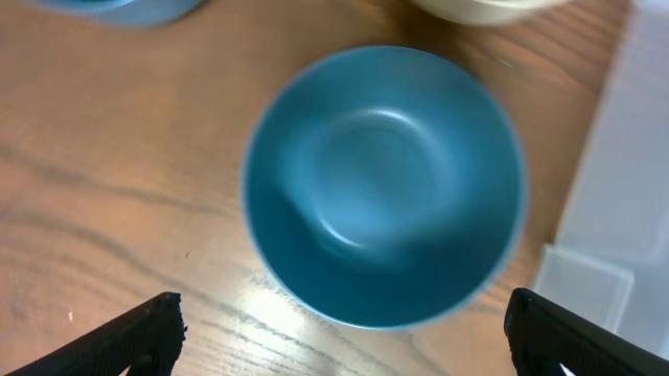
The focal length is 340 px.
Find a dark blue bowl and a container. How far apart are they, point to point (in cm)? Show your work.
Dark blue bowl: at (386, 188), depth ≈ 26.0 cm
Container: at (627, 157), depth ≈ 26.1 cm
Gap in the image plane ≈ 19.0 cm
Depth gap = 26.1 - 26.0 = 0.1 cm
Distance = sqrt(gap in the image plane^2 + depth gap^2) = sqrt(19.0^2 + 0.1^2) = 19.0 cm
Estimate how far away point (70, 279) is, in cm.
26.6
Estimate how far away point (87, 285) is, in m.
0.27
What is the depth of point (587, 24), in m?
0.26
